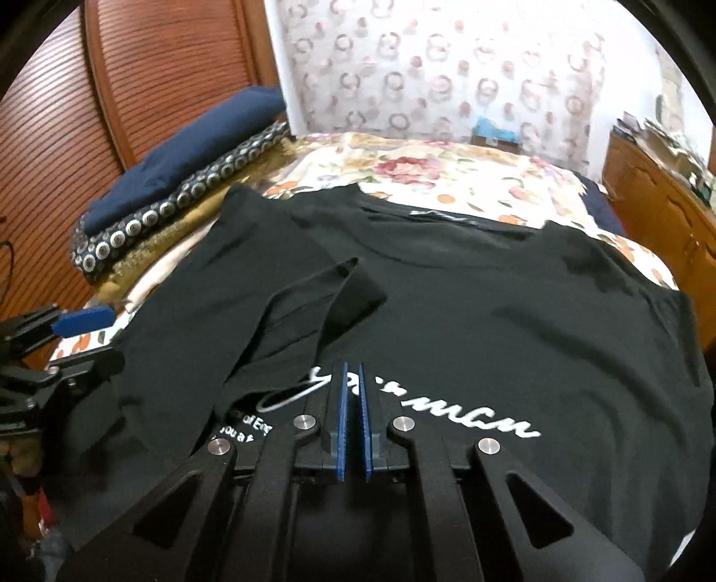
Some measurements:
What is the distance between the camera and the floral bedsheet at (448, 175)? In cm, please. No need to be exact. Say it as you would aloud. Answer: Ninety centimetres
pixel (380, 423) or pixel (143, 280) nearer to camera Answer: Pixel (380, 423)
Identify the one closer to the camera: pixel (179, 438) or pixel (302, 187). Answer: Pixel (179, 438)
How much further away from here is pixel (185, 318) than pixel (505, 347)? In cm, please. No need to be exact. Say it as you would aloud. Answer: Five centimetres
